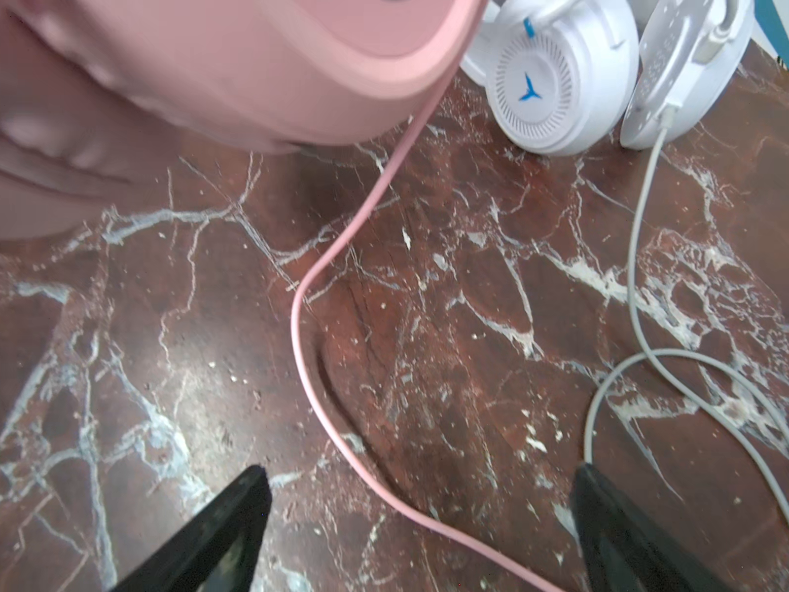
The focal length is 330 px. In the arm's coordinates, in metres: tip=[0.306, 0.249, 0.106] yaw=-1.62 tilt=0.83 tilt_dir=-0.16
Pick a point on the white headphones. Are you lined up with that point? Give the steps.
White headphones: pixel (550, 58)
Spot straight below the gripper: (392, 452)
Error right in the picture ≈ 0.080 m
Error up in the picture ≈ 0.197 m
Picture right, in the arm's axes = (cos(yaw), sin(yaw)) = (cos(-1.62), sin(-1.62)) = (-0.049, -0.999)
Picture up, in the arm's axes = (-sin(yaw), cos(yaw)) = (0.999, -0.049)
Move = error right * picture right + error up * picture up = 0.080 * (-0.049, -0.999) + 0.197 * (0.999, -0.049) = (0.193, -0.090) m
New position = tip + move = (0.306, 0.249) + (0.193, -0.090) = (0.499, 0.159) m
Distance to move = sqrt(0.193^2 + (-0.090)^2) = 0.213 m
Lined up (within 0.02 m)? 0.213 >= 0.02, so no
